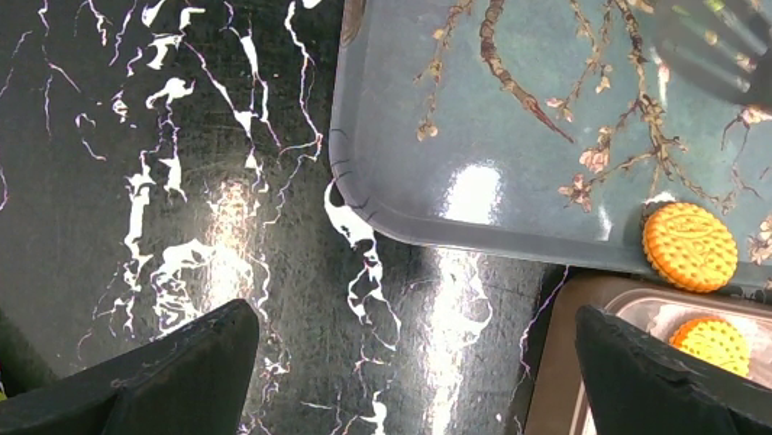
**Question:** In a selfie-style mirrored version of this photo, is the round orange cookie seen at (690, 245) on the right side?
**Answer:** no

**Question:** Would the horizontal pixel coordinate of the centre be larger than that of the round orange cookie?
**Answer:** no

